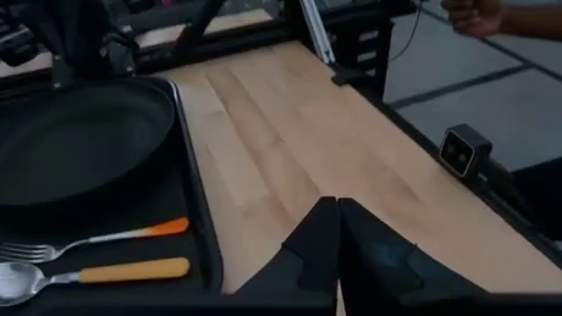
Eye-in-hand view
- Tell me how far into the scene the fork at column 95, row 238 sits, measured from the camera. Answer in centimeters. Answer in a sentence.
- The range from the camera to the fork at column 95, row 238 is 42.3 cm.
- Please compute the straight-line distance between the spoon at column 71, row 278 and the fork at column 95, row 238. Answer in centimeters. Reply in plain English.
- Straight-line distance, the spoon at column 71, row 278 to the fork at column 95, row 238: 4.7 cm.
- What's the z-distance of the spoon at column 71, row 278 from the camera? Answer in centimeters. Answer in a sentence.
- Along the camera's viewing axis, the spoon at column 71, row 278 is 38.8 cm out.
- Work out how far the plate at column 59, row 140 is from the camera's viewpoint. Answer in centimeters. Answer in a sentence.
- The distance from the camera to the plate at column 59, row 140 comes out to 56.3 cm.
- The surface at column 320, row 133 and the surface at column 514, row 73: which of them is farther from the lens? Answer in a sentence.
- Between the surface at column 320, row 133 and the surface at column 514, row 73, the one lying at greater depth is the surface at column 514, row 73.
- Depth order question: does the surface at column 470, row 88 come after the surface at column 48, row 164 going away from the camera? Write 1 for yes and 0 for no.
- 1
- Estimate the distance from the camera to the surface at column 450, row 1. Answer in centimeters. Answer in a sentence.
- As far as I can tell, the surface at column 450, row 1 is 65.3 cm from the camera.
